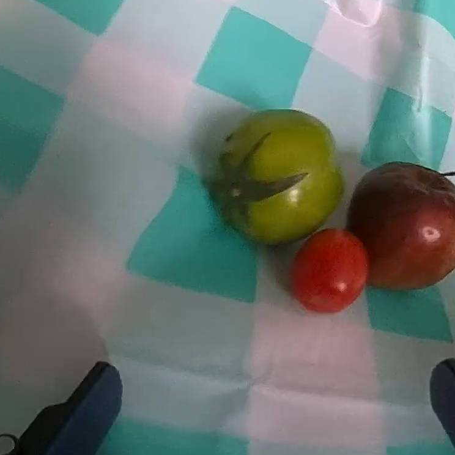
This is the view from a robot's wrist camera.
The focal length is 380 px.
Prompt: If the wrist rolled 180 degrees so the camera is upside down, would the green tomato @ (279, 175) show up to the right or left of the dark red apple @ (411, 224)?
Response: right

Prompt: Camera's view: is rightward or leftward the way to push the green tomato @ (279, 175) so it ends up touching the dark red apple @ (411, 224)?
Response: rightward

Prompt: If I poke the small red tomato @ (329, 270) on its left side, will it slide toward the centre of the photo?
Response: no

